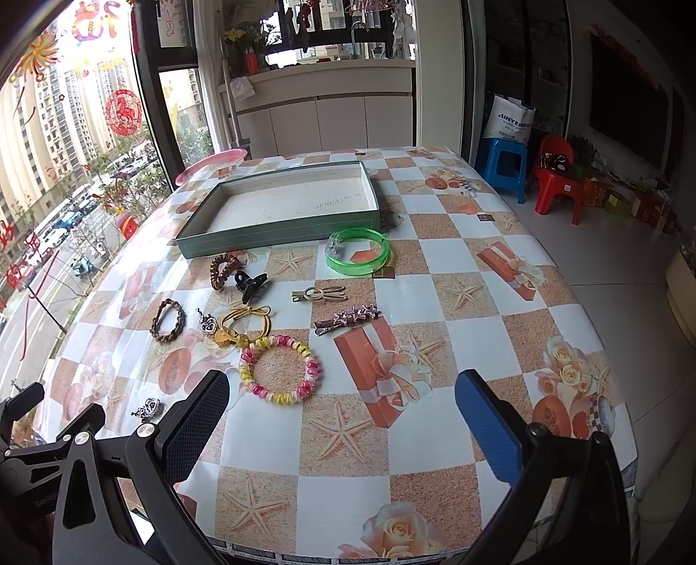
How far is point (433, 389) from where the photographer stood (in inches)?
7.70

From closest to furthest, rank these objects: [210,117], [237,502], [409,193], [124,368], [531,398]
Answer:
[237,502], [531,398], [124,368], [409,193], [210,117]

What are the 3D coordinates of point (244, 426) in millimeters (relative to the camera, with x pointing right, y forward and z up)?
(-77, 186, -103)

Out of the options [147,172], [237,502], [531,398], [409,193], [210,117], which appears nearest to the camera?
[237,502]

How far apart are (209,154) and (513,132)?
1.99 metres

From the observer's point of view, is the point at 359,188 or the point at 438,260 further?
the point at 359,188

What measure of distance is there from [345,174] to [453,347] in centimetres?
39.1

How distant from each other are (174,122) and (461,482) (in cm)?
171.0

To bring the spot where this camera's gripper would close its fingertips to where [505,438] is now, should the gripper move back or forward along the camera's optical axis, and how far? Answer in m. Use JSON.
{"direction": "back", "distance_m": 0.067}

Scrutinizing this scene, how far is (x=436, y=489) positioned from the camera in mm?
141

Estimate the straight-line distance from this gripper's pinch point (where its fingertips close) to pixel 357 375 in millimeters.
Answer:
88

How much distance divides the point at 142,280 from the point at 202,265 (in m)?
0.11

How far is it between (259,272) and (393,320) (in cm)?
16.9

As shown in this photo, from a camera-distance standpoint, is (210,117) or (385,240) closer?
(385,240)

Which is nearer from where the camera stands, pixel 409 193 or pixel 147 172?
pixel 409 193

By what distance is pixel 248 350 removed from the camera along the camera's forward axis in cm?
22.8

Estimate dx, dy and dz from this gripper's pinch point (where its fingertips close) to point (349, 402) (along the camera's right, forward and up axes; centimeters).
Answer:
(0.6, 6.6, -4.5)

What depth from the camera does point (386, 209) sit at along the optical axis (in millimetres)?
389

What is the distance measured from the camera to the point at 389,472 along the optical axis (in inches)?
6.12

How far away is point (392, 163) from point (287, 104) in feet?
3.99

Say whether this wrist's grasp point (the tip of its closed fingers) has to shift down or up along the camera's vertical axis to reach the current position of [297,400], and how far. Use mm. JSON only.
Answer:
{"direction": "down", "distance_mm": 46}

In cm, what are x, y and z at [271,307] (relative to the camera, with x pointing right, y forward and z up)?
(-7.2, 27.2, -1.1)

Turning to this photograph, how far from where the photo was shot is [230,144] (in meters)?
1.40

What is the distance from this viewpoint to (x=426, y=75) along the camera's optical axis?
101.7 centimetres

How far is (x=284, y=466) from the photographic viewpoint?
0.535 feet

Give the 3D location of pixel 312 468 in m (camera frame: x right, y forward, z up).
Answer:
(-0.020, 0.162, -0.123)

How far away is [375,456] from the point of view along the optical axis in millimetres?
165
